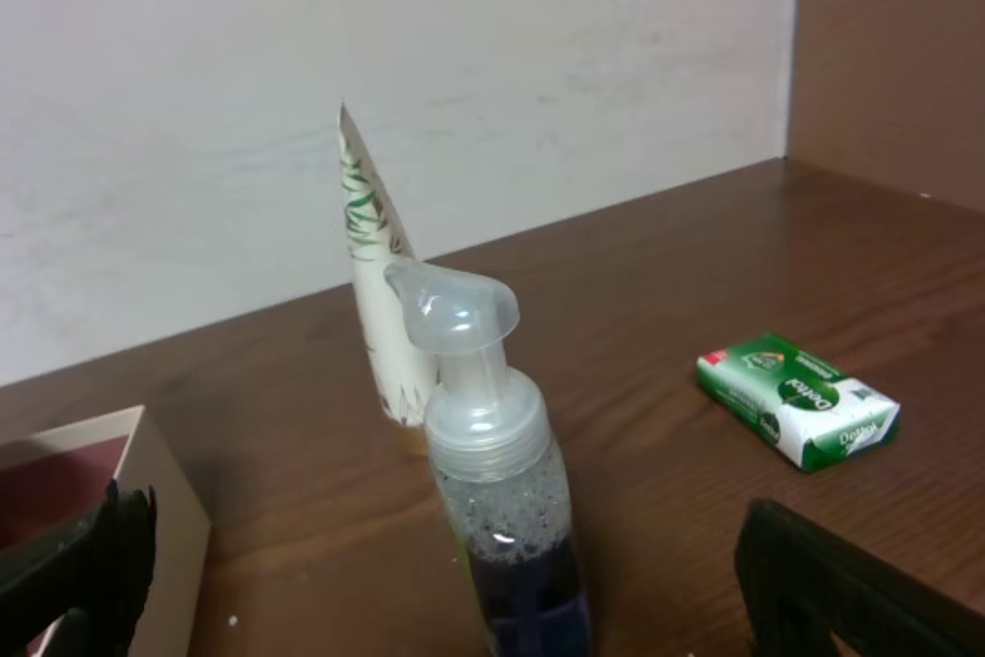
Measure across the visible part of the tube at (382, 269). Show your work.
Real span ≈ 17.4 cm
Endpoints: (355, 122), (412, 425)
Span in pixels = √((412 − 355)² + (425 − 122)²) = 308 px
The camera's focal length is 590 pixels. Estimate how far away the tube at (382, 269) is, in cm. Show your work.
Distance from the camera = focal length × real span / span in pixels = 590 × 17.4 / 308 = 33.3 cm
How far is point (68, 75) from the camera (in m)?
0.486
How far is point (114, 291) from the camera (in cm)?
57.4
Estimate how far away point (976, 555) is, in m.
0.245
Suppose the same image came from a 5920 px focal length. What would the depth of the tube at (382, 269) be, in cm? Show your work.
Distance from the camera = focal length × real span / span in pixels = 5920 × 17.4 / 308 = 334.4 cm
